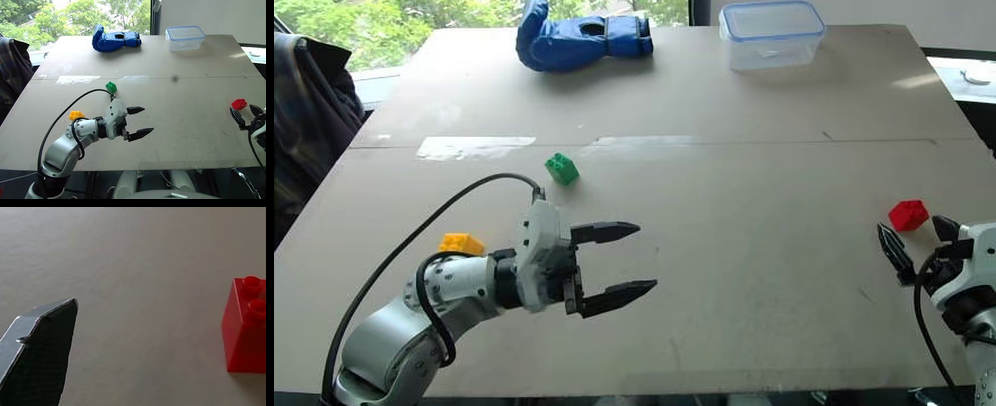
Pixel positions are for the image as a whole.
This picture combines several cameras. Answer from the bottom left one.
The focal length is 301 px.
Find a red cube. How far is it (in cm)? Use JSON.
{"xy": [258, 326], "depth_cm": 12.4}
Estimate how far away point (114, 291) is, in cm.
17.8
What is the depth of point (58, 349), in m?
0.08
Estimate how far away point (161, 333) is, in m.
0.16
